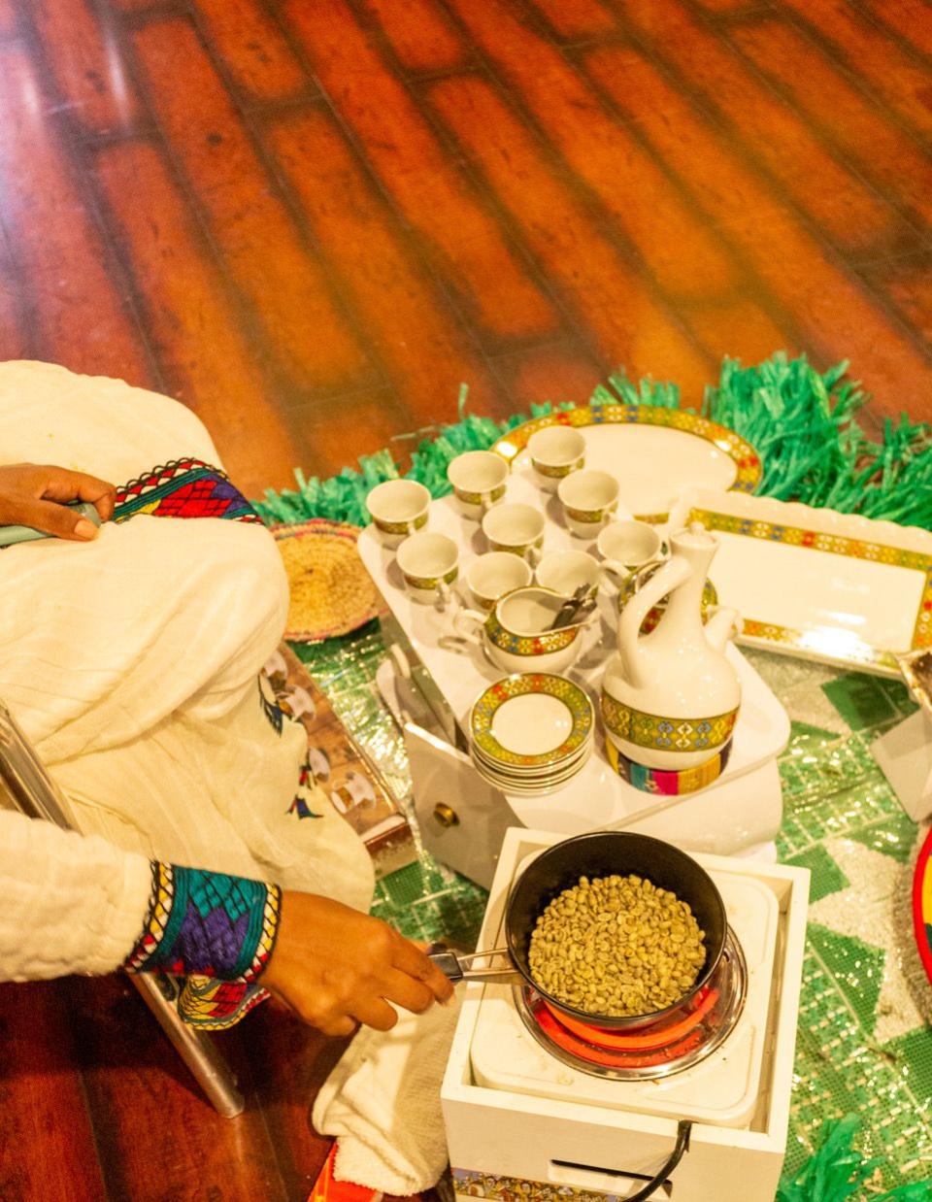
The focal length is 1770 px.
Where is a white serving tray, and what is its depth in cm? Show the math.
Location: (478, 673)
Edges: (362, 540), (715, 785)
Size in pixels = √((715 - 362)² + (785 - 540)²) = 430 px
True size ≈ 33.9 cm
Depth = focal length · true size / size in pixels = 1770 · 33.9 / 430 = 139.5 cm
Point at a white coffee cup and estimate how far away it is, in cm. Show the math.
Location: (428, 567)
Edges: (424, 530), (434, 605)
Size in pixels = √((434 - 424)² + (605 - 530)²) = 76 px
True size ≈ 6.2 cm
Depth = focal length · true size / size in pixels = 1770 · 6.2 / 76 = 144.4 cm
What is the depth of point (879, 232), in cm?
213.5
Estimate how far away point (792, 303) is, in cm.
204.2
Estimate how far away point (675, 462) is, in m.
1.735
